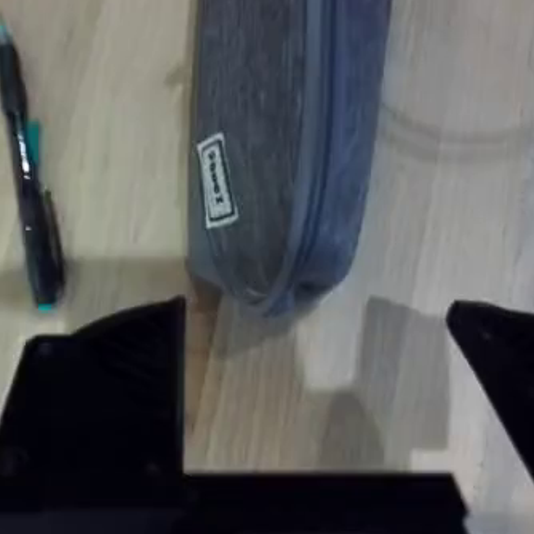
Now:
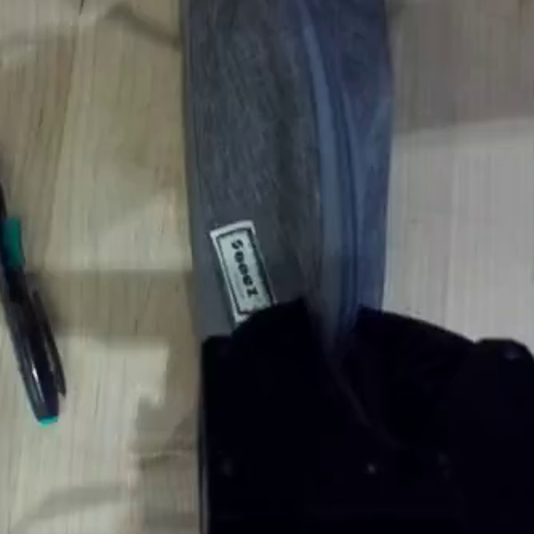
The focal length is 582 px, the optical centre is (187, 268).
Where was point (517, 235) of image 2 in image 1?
[495, 191]
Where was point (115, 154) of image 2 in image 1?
[134, 75]
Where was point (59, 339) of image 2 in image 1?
[65, 234]
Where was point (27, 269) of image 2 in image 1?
[42, 170]
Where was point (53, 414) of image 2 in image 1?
[51, 301]
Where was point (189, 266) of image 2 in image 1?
[190, 184]
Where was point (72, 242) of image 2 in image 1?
[86, 150]
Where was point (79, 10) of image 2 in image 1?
out of view
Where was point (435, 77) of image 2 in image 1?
[437, 38]
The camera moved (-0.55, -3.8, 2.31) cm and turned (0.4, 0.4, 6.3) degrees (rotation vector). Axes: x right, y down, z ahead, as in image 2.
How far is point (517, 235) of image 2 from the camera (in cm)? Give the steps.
Same point in image 1: (495, 191)
Lens distortion: small
Without the rotation = (495, 191) rotated by (-0.4, -0.4, -6.3) degrees = (479, 162)
Parallax in y = 162 - 235 = -73 px
Pixels from centre = 162 - 268 = -106 px
Depth = (focal length · move down - pixels from centre · move ahead) / parallax = (582 · (-3.8) - (-106) · 2.31) / (-73) = (-2211.6 - (-244.86)) / (-73) = -1966.74 / (-73) = 26.9 cm
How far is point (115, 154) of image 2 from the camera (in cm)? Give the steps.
Same point in image 1: (134, 75)
Lens distortion: small
Without the rotation = (134, 75) rotated by (-0.4, -0.4, -6.3) degrees = (109, 87)
Parallax in y = 87 - 154 = -67 px
Pixels from centre = 87 - 268 = -181 px
Depth = (focal length · move down - pixels from centre · move ahead) / parallax = (582 · (-3.8) - (-181) · 2.31) / (-67) = (-2211.6 - (-418.11)) / (-67) = -1793.49 / (-67) = 26.8 cm
